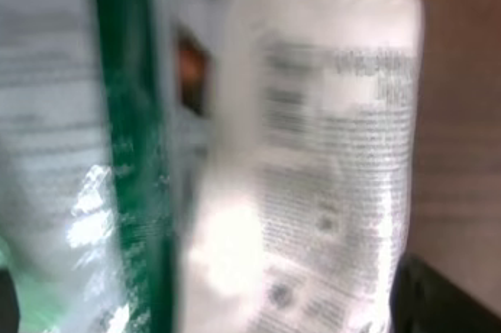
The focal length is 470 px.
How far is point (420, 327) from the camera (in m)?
0.07
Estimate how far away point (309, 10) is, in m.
0.14
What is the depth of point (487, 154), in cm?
17.2
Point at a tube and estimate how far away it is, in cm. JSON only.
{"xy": [294, 243], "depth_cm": 15.0}
